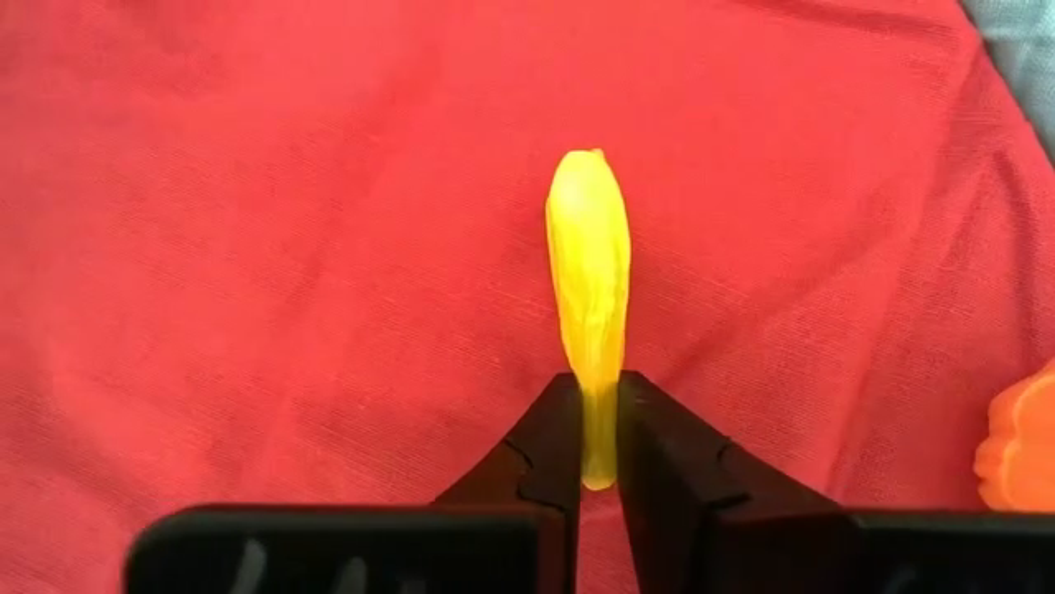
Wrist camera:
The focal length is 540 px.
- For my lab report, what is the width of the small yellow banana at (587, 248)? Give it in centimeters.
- 1.3 centimetres
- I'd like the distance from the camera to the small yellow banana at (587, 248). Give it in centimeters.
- 10.2 centimetres
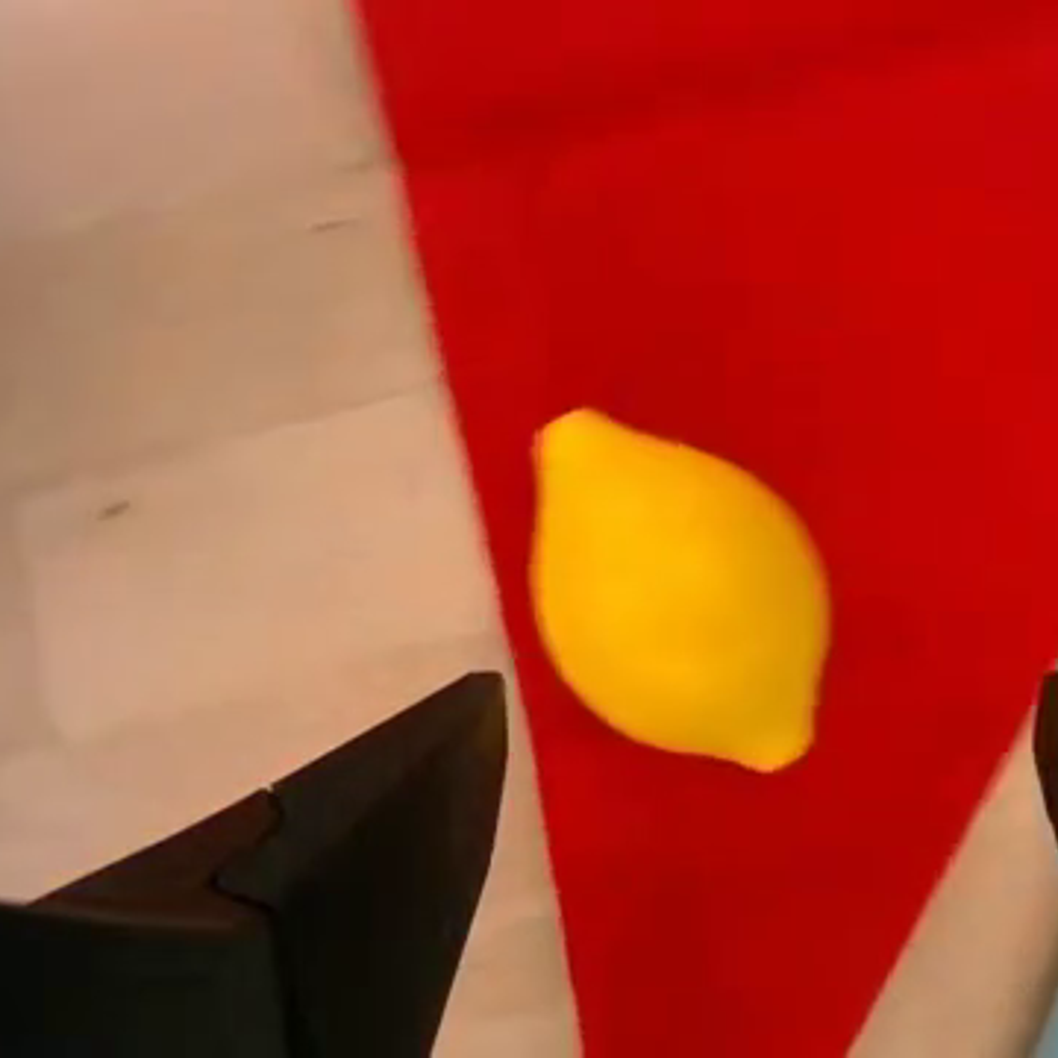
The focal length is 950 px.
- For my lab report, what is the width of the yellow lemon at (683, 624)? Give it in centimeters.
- 4.6 centimetres
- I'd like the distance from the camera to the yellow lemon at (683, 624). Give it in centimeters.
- 13.5 centimetres
